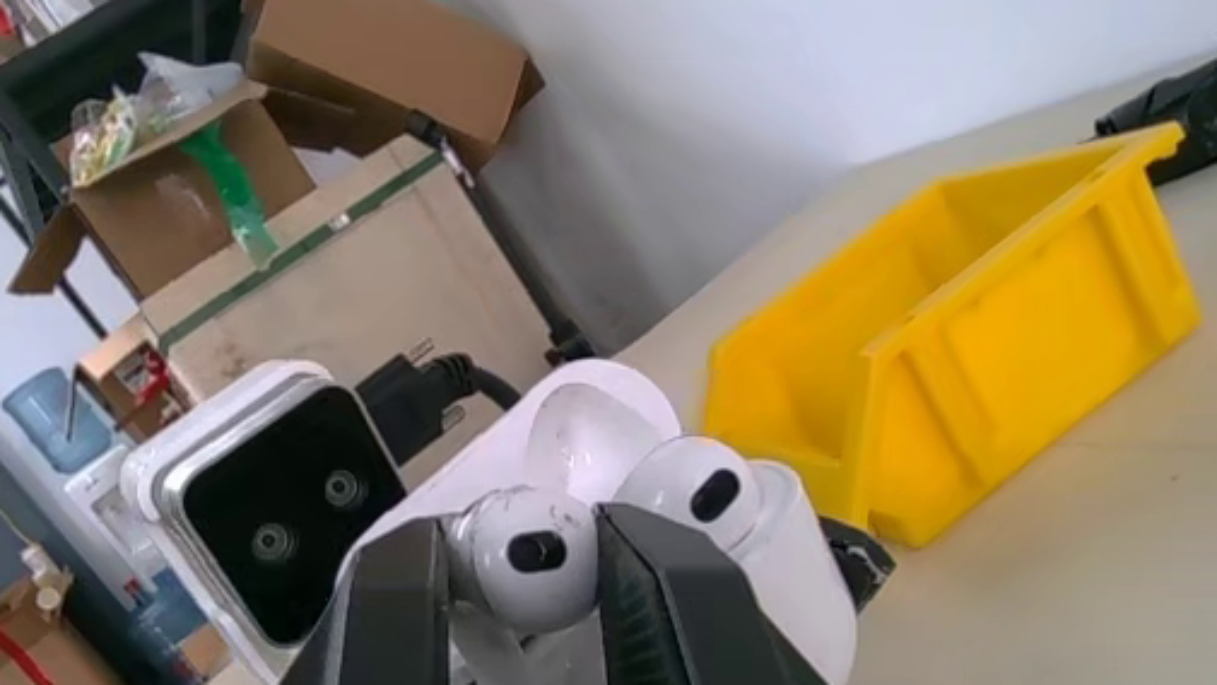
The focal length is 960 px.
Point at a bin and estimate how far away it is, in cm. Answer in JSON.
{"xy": [994, 309], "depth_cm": 34.5}
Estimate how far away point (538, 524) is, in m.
0.10
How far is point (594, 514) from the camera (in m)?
0.10
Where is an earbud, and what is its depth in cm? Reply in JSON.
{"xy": [692, 483], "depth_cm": 11.4}
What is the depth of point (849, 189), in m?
0.84
